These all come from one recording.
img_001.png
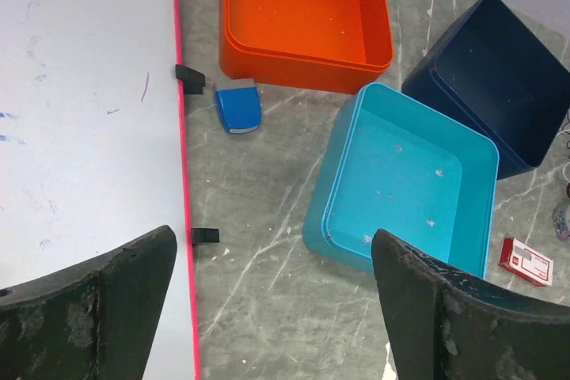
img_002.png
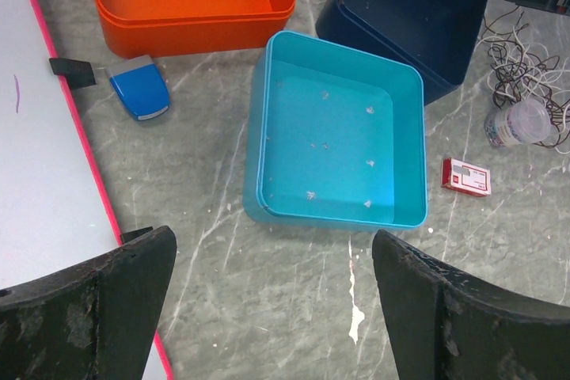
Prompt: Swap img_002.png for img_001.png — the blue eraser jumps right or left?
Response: right

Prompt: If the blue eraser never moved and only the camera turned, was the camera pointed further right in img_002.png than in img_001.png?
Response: yes

